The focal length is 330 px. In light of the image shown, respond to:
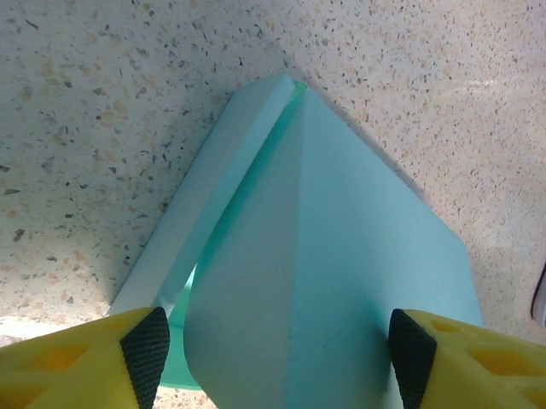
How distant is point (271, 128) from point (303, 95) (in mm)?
15

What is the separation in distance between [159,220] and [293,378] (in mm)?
85

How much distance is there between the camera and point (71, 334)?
7.3 cm

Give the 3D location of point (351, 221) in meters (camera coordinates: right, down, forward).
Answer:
(0.024, 0.005, 0.100)

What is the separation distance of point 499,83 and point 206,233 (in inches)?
10.65

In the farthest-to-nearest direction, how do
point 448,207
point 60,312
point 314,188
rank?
point 448,207, point 60,312, point 314,188

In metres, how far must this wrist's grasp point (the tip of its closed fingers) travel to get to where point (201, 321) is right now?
0.022

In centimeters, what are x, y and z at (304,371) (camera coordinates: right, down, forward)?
(0.7, 3.6, 7.1)

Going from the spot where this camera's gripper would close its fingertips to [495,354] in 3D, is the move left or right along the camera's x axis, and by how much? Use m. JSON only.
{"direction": "right", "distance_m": 0.045}

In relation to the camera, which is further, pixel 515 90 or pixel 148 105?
pixel 515 90

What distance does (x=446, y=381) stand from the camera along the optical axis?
6.4 centimetres

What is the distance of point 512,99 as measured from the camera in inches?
10.73

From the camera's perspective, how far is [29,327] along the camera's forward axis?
0.370ft

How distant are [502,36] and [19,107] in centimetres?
30.3

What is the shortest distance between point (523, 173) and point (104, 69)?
36.0cm

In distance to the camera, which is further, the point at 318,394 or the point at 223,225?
the point at 223,225

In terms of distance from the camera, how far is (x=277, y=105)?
10.5cm

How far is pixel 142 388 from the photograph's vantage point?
0.262 feet

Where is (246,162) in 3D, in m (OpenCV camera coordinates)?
(-0.008, -0.013, 0.103)

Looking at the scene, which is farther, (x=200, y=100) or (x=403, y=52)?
(x=403, y=52)

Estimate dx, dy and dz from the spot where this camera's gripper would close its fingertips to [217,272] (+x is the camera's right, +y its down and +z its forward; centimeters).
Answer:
(-1.8, -1.4, 0.5)

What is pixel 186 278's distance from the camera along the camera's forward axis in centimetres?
10.0

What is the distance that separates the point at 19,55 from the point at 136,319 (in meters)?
0.086

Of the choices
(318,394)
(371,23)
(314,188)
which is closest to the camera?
(318,394)

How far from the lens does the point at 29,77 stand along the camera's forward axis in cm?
10.0

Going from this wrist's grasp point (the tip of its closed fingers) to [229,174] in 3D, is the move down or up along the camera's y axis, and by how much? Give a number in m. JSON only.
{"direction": "up", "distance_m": 0.043}

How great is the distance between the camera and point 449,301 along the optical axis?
0.140m
